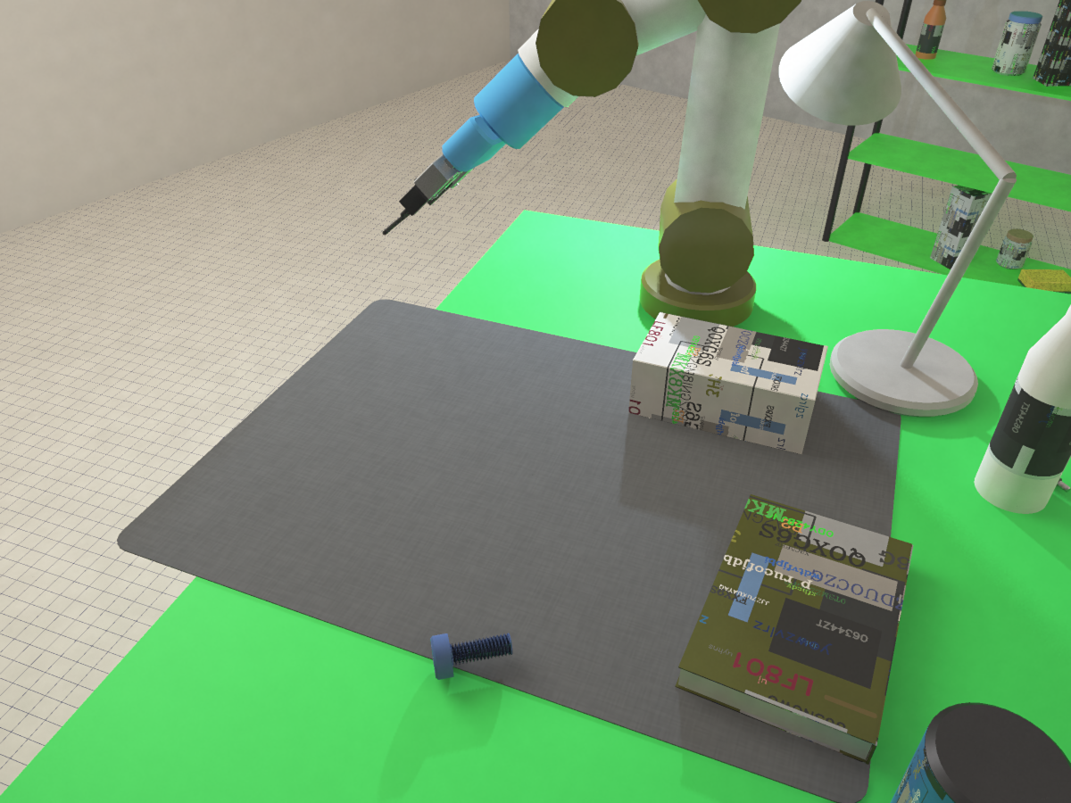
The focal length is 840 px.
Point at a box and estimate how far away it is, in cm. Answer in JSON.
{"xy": [727, 381], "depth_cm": 78.1}
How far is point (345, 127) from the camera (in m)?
3.350
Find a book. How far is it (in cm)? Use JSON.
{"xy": [801, 626], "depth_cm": 60.9}
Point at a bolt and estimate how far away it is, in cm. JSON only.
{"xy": [465, 652], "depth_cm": 59.4}
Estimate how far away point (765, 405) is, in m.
0.780
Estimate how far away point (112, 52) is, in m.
2.648
